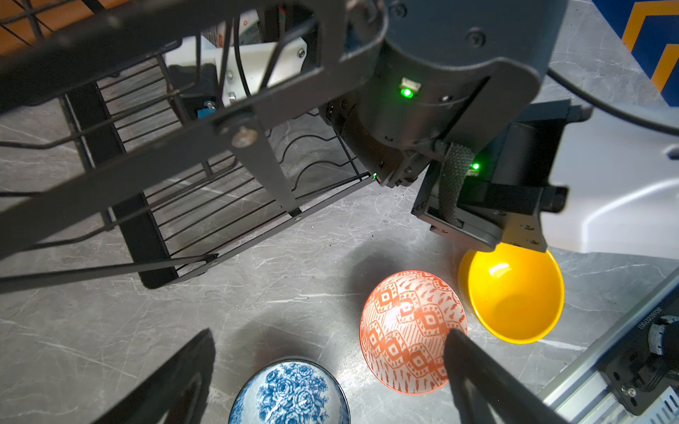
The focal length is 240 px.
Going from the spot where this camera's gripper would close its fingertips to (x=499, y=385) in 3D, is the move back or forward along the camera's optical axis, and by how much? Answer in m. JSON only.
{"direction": "back", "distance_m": 0.025}

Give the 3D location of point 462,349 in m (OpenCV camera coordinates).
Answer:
(0.047, 0.048, 0.086)

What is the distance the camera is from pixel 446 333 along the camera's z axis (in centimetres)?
27.1

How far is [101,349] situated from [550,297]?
20.38 inches

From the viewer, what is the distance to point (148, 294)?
0.286 m

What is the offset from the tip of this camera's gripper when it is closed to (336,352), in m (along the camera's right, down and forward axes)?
(0.006, 0.116, 0.200)

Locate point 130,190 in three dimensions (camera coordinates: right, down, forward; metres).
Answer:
(-0.059, -0.005, 0.070)

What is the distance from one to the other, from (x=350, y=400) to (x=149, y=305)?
0.265 metres

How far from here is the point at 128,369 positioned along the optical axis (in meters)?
0.275

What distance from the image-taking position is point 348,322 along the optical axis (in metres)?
0.299

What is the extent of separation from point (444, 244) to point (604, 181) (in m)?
0.222

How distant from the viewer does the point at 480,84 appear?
0.090m

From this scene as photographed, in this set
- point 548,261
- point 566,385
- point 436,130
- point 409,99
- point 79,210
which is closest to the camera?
point 79,210

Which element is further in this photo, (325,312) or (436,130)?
(325,312)

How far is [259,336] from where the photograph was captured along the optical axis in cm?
29.0

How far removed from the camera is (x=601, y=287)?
1.073 ft

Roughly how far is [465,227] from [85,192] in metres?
0.173

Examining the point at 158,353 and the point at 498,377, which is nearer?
the point at 498,377

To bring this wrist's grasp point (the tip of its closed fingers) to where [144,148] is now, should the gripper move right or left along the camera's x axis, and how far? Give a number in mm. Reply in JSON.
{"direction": "left", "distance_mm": 47}

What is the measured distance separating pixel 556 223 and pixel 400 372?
21.5 centimetres

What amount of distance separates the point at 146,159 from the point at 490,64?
10.7cm

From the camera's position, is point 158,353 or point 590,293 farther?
point 590,293

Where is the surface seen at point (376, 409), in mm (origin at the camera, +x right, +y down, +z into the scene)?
(55, 230, 289)

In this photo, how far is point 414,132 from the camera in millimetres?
117

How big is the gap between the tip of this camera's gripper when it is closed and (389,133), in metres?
0.096

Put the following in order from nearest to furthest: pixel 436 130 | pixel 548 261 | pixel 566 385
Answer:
pixel 436 130 → pixel 548 261 → pixel 566 385

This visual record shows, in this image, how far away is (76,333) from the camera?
27.6cm
